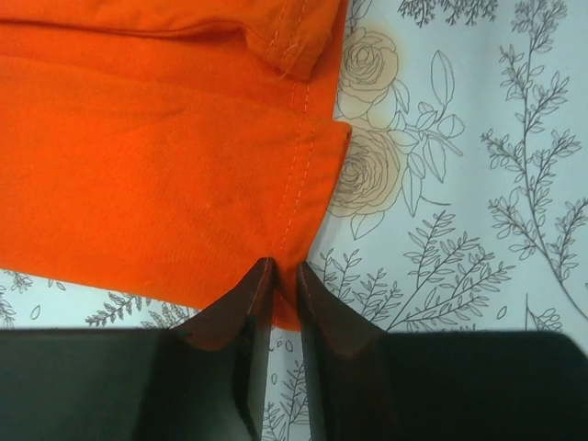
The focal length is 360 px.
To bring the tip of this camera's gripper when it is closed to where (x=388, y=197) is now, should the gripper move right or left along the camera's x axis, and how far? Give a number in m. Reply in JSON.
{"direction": "right", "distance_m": 0.042}

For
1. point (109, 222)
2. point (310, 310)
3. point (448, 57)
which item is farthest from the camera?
point (109, 222)

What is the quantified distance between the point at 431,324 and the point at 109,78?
16.9cm

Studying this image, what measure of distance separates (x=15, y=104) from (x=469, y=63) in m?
0.19

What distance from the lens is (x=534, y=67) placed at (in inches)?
5.28

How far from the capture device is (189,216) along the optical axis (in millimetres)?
153

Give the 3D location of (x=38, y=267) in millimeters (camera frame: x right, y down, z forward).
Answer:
(-116, 20, 166)

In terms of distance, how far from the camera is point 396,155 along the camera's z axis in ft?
0.47

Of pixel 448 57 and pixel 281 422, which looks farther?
pixel 281 422

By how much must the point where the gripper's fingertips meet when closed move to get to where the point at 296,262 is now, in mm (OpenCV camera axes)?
(5, -2, 1)

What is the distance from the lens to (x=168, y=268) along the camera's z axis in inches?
6.18

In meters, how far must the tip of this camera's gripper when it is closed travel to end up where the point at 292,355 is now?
0.04

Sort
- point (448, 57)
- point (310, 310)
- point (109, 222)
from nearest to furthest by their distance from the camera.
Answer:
point (310, 310) < point (448, 57) < point (109, 222)

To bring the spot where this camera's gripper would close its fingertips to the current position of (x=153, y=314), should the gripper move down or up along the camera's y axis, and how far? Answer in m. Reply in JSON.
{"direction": "down", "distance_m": 0.024}

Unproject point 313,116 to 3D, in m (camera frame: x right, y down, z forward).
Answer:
(0.011, -0.043, 0.143)

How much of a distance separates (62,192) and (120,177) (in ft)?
0.10

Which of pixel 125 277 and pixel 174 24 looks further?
pixel 125 277

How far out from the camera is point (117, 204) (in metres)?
0.16

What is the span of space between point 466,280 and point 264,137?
0.10 m

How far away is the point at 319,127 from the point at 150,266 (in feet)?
0.31

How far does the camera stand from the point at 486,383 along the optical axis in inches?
1.20

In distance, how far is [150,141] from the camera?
0.15 metres

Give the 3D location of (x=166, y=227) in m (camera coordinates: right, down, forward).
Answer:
(-0.052, 0.002, 0.155)

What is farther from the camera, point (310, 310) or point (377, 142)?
point (377, 142)

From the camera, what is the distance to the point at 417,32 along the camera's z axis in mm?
138

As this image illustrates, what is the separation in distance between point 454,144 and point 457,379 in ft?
0.42

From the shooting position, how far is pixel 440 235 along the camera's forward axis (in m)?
0.14
